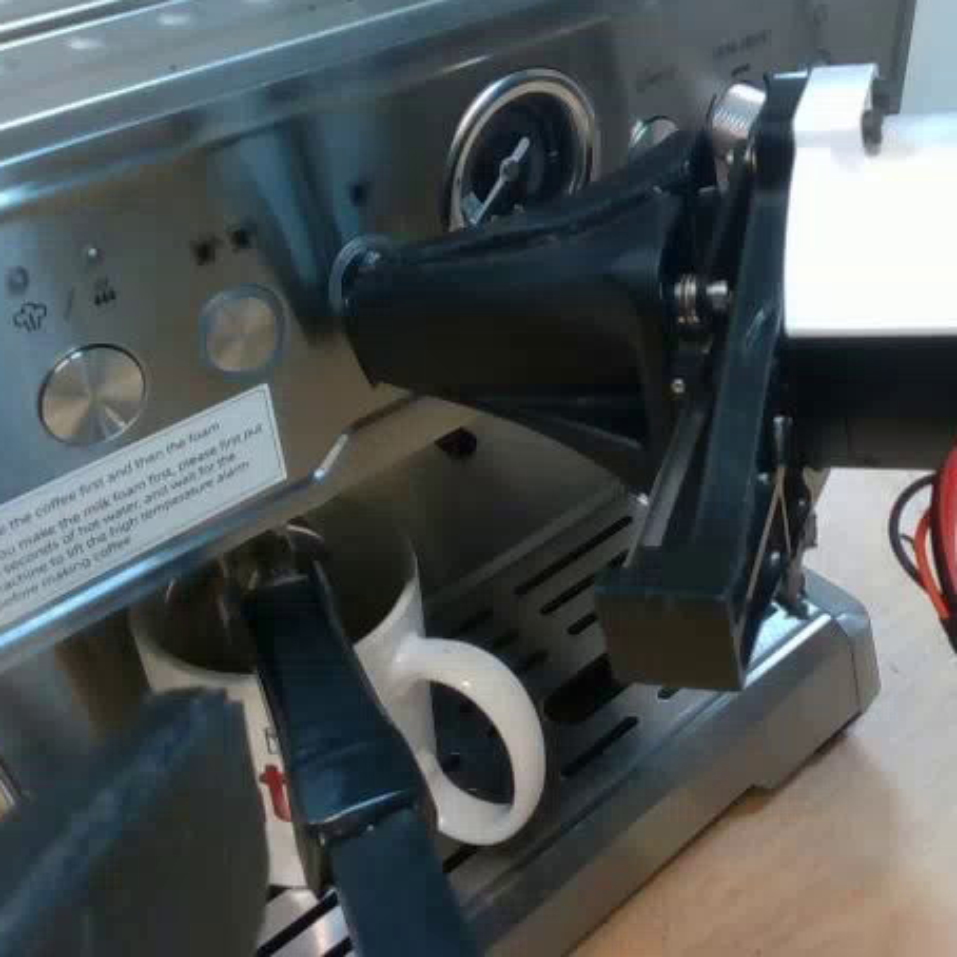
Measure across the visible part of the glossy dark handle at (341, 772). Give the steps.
Actual size ≈ 2.4 cm
Edge pixels: (289, 790), (409, 750)
Apparent size = sqrt((409 - 289)^2 + (790 - 750)^2) = 126 px
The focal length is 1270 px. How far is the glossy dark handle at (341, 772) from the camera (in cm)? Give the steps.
Depth = focal length * actual size / apparent size = 1270 * 2.4 / 126 = 24.2 cm
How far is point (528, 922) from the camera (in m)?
0.397
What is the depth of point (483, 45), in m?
0.259
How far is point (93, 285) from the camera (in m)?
0.217
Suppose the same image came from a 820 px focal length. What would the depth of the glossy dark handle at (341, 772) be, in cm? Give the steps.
Depth = focal length * actual size / apparent size = 820 * 2.4 / 126 = 15.6 cm
